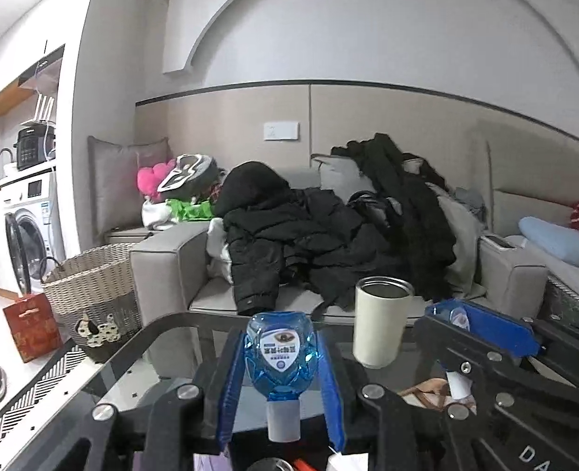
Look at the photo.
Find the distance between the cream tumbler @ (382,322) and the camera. about 37.1 centimetres
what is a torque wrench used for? tightening bolts to a set torque
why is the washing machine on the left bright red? it isn't red, the washing machine is white with a dark round door.
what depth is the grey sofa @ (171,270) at about 76.5 centimetres
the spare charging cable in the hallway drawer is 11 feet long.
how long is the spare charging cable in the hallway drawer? the spare charging cable is 11 feet long.
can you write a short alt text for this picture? a gripper holds a clear blue bottle upside down in front of a grey sofa piled with dark jackets.
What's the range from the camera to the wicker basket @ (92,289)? about 85.3 centimetres
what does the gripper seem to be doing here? holding a bottle over the table
